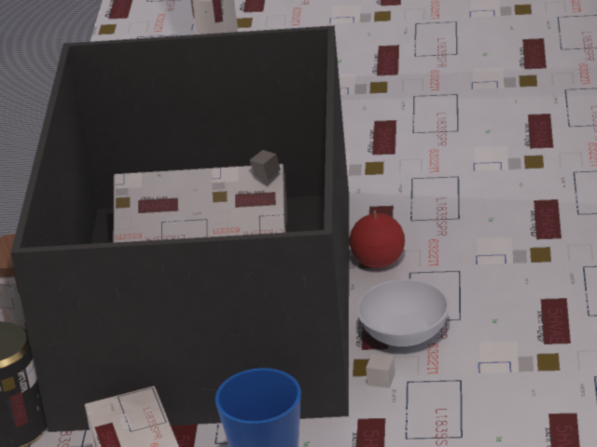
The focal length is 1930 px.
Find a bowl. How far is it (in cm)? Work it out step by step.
Position in the image: (403, 311)
Edges: (357, 312), (448, 312)
Span in the image = 448 - 357 = 91 px
Physical span ≈ 9.3 cm
Distance = focal length × physical span / span in the image = 1930 × 9.3 / 91 = 197.2 cm
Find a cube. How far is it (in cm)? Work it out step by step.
Position in the image: (265, 165)
Edges: (261, 151), (269, 178)
Span in the image = √((269 - 261)² + (178 - 151)²) = 28 px
Physical span ≈ 3.1 cm
Distance = focal length × physical span / span in the image = 1930 × 3.1 / 28 = 213.7 cm
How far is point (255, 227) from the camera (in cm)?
210.6
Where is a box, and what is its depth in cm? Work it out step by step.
Position in the image: (198, 204)
Edges: (114, 208), (285, 198)
Span in the image = √((285 - 114)² + (208 - 198)²) = 171 px
Physical span ≈ 19.0 cm
Distance = focal length × physical span / span in the image = 1930 × 19.0 / 171 = 214.4 cm
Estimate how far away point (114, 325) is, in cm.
184.6
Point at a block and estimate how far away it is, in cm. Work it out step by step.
Position in the image: (381, 371)
Edges: (379, 387), (382, 355)
Span in the image = √((382 - 379)² + (387 - 355)²) = 32 px
Physical span ≈ 3.2 cm
Distance = focal length × physical span / span in the image = 1930 × 3.2 / 32 = 193.0 cm
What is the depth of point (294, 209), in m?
2.21
